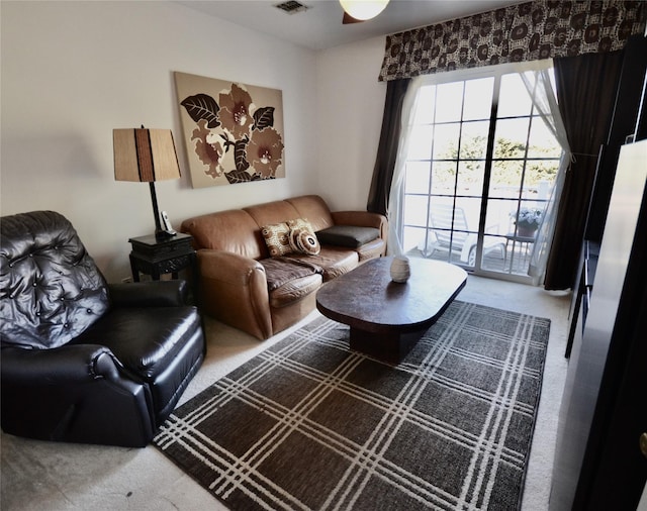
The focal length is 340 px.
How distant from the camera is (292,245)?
134 inches

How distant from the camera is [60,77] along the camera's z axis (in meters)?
2.25

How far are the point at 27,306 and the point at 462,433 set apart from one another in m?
2.33

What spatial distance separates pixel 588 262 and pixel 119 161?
3113mm

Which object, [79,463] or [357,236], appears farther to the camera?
[357,236]

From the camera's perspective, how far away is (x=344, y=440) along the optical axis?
5.55 feet

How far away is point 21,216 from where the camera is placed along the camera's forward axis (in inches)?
77.1

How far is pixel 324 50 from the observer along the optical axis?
424 centimetres

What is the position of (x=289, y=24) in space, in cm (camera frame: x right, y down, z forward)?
(-33, -228, 338)

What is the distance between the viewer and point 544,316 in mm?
2914

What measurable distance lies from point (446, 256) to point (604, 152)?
6.09 feet

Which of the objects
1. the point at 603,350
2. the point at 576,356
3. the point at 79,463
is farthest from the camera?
the point at 79,463

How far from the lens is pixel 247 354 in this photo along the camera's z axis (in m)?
2.45

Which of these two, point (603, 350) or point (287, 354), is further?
point (287, 354)

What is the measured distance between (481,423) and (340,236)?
7.36 ft

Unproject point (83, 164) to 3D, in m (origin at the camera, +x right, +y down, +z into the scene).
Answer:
(-1.70, -0.65, 2.43)

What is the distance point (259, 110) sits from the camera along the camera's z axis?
11.8 ft

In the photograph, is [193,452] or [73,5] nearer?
[193,452]

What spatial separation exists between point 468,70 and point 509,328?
2597 mm

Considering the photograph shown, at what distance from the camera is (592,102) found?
2.88m

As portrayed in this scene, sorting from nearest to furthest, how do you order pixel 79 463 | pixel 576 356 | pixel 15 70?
pixel 576 356 → pixel 79 463 → pixel 15 70

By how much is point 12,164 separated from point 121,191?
66 cm

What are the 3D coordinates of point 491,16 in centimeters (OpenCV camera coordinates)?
(154, -219, 314)
